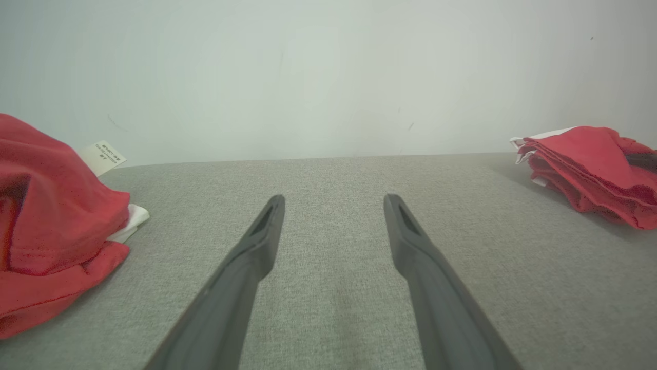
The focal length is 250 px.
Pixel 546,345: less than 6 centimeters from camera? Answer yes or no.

No

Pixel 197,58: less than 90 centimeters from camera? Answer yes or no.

Yes

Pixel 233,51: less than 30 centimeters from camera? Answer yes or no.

No

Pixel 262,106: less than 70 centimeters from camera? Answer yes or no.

Yes

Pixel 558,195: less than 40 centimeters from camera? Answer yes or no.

Yes

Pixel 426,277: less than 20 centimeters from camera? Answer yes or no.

Yes

